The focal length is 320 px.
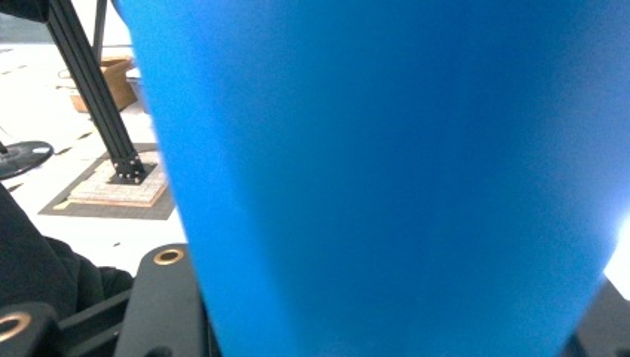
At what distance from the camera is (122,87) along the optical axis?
2.48m

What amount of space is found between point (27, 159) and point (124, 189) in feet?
2.73

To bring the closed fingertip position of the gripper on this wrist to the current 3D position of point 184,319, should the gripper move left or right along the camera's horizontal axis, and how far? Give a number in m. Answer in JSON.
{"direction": "left", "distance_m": 0.034}

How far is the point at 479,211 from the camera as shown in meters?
0.05

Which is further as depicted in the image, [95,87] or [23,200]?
[23,200]

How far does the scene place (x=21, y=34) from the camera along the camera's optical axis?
2.95 m

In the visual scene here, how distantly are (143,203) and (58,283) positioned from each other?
134.5 centimetres

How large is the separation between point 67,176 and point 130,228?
26.82 inches

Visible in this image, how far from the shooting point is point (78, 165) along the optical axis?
1808 millimetres

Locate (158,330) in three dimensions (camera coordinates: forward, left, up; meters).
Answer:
(0.060, 0.029, -0.029)

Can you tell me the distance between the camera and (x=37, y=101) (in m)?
2.63

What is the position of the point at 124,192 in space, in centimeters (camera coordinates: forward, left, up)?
(157.6, 93.3, -7.1)

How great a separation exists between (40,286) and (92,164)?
6.124ft

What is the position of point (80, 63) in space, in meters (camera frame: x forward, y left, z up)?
(1.337, 0.974, 0.479)

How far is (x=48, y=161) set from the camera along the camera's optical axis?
6.114 feet

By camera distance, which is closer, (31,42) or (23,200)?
(23,200)

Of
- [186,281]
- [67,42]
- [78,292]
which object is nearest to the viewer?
[186,281]

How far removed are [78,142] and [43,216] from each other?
0.77 metres

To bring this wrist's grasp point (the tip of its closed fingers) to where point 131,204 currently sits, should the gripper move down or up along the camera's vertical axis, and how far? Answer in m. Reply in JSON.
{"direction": "down", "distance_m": 0.117}

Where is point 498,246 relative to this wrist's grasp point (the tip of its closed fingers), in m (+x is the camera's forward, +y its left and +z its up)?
(-0.064, -0.019, -0.004)

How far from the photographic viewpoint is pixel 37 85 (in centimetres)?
294.6

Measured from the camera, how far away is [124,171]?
5.435ft

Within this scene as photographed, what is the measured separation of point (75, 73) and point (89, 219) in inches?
24.88

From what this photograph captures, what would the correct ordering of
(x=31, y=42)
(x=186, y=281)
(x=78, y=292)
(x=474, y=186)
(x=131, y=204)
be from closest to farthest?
1. (x=474, y=186)
2. (x=186, y=281)
3. (x=78, y=292)
4. (x=131, y=204)
5. (x=31, y=42)

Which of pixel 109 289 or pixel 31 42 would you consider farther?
pixel 31 42

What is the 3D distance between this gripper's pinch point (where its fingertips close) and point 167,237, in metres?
1.38

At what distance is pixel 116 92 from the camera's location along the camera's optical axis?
2.43 metres
